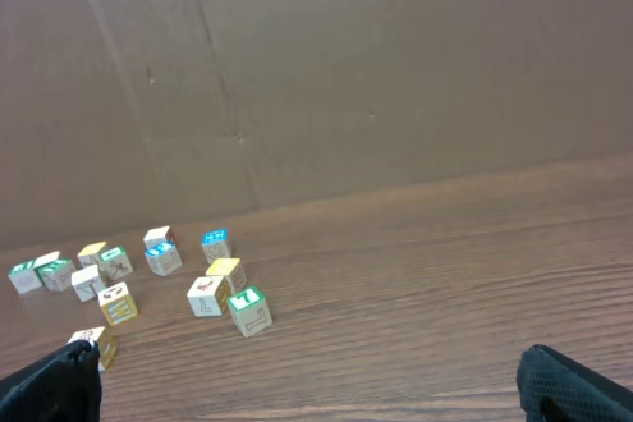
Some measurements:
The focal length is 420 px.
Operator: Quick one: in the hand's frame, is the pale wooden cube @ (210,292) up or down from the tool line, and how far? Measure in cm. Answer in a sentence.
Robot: Shift 17.3 centimeters down.
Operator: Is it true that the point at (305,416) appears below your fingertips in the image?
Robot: Yes.
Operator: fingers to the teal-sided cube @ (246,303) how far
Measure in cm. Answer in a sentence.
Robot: The teal-sided cube @ (246,303) is 30.0 centimeters away.
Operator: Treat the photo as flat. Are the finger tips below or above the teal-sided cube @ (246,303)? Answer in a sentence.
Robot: In the photo, the finger tips are below the teal-sided cube @ (246,303).
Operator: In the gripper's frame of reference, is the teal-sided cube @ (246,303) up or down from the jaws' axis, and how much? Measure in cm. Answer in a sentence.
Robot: Move the gripper 16.4 centimeters down.
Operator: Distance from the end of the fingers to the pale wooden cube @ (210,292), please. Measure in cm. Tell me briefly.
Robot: roughly 34.2 centimeters
